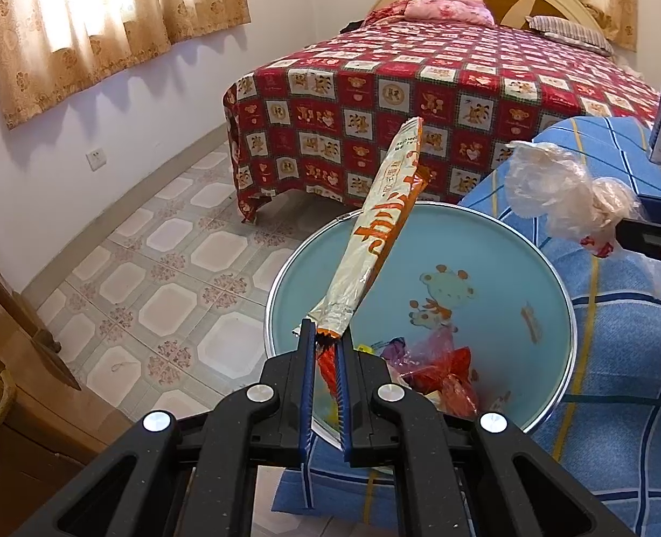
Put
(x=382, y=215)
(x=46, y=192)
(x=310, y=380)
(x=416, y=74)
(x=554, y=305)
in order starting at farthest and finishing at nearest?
1. (x=46, y=192)
2. (x=416, y=74)
3. (x=554, y=305)
4. (x=382, y=215)
5. (x=310, y=380)

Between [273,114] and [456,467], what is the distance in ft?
3.245

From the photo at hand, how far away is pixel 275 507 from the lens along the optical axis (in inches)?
13.74

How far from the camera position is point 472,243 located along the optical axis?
0.286 meters

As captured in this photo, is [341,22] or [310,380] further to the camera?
[341,22]

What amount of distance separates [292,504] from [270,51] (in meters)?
2.504

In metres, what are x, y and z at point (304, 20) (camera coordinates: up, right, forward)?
(2.034, -0.205, 2.176)

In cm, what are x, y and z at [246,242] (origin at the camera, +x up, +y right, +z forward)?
(9.4, -31.0, 120.2)

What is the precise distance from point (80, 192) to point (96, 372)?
2.719ft

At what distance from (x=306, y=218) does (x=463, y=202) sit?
2.715 feet

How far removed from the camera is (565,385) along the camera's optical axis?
0.502 feet

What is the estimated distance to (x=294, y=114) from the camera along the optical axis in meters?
0.863

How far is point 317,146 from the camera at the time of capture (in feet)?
3.007

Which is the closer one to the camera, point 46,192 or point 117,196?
point 46,192

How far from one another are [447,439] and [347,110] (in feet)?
2.774

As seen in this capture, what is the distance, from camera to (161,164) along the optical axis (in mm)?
1549

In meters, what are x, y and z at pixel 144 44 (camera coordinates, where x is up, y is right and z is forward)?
(1.021, -0.862, 1.095)

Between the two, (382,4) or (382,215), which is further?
(382,4)

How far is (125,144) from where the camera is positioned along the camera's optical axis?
4.268ft

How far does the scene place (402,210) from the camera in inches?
5.56

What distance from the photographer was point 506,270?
0.873 feet

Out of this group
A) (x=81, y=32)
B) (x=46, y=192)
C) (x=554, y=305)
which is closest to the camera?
(x=554, y=305)

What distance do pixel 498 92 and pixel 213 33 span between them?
5.582 feet
